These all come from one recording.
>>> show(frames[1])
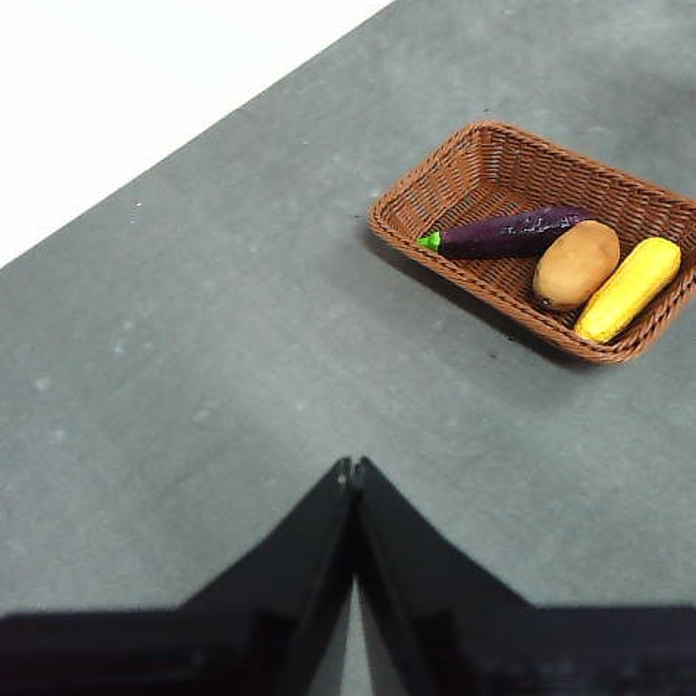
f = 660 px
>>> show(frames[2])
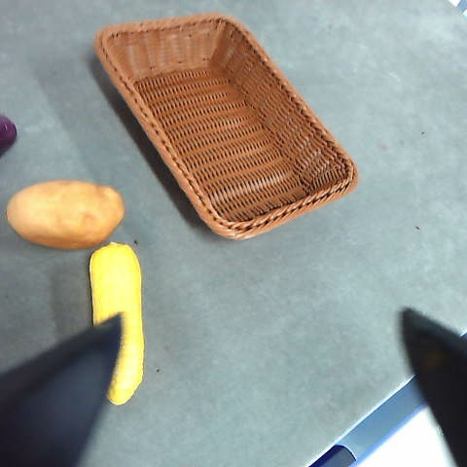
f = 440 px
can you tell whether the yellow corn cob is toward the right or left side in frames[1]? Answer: right
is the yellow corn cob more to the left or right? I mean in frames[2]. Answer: left
